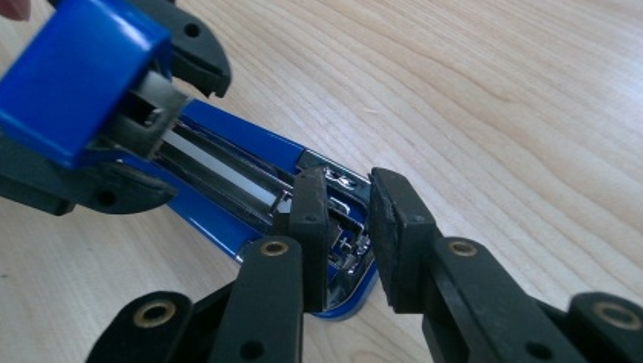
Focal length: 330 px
Input: Tell me how far into the scene the spot at (212, 172) sits, measured from the camera.
Output: About 5.0 inches.
Input: From the camera's point of view, how much farther is the spot at (540, 107) than the spot at (617, 288)?
Output: About 1.2 inches.
Input: Checking: how far is the spot at (583, 71) from my camera right now?
Output: About 6.2 inches.
Input: Estimate, in the real 3D scene, the distance from the spot at (583, 71) to the spot at (407, 235).
Output: About 6.0 inches.
Input: Please tell me the depth of the spot at (482, 141) as seen from the camera.
Output: About 5.9 inches.
